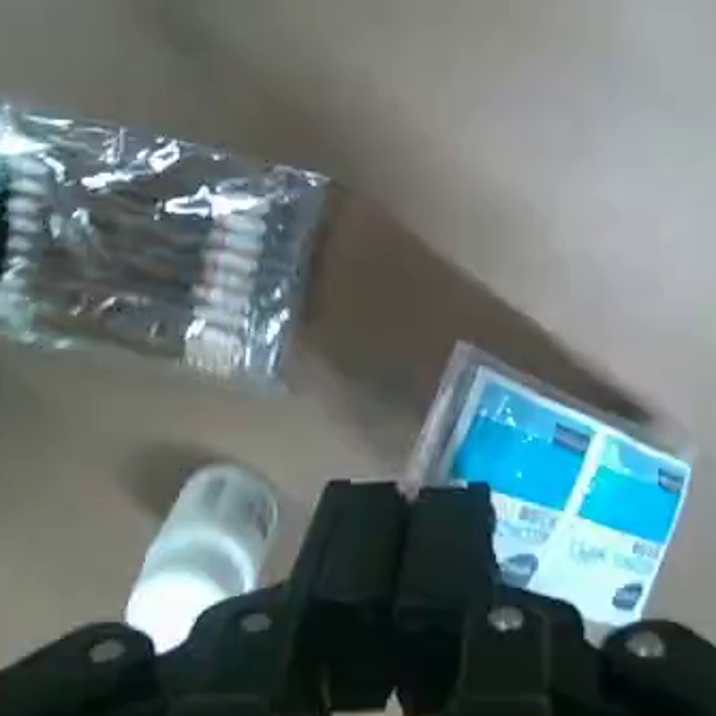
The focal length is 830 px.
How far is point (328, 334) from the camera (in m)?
0.26
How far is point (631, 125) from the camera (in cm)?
24.4
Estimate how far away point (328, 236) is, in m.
0.25
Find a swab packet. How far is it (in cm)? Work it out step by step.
Location: (112, 248)
Endpoints: (90, 343), (134, 130)
Span in pixels = sqrt((134 - 90)**2 + (343 - 130)**2) = 217 px
Physical span ~ 6.9 cm
Distance from the camera = focal length * physical span / span in pixels = 830 * 6.9 / 217 = 26.4 cm
